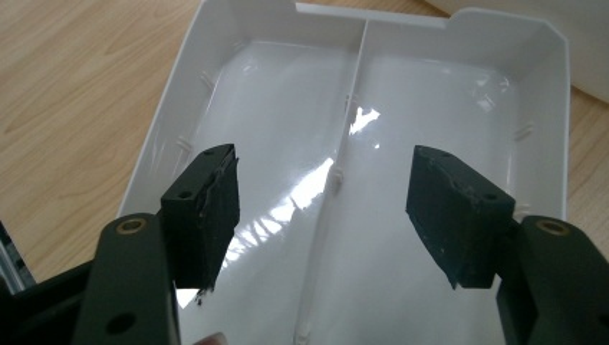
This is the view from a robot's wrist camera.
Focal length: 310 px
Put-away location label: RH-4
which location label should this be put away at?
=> RH-4
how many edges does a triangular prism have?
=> Nine edges
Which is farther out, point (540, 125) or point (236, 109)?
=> point (236, 109)
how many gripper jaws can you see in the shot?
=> There are two gripper jaws visible.
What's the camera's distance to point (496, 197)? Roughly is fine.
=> about 3 inches
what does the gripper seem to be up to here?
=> Hovering open over a white tray, exact task unclear
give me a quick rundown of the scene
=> A shiny white plastic tray sits on a light wood-grain surface, with a ridge running down its middle. Dark gripper jaws reach in from the bottom corners, and bright light reflects off the tray floor.
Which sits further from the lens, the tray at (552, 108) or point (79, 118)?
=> point (79, 118)
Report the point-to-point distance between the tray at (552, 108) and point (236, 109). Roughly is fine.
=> about 6 inches
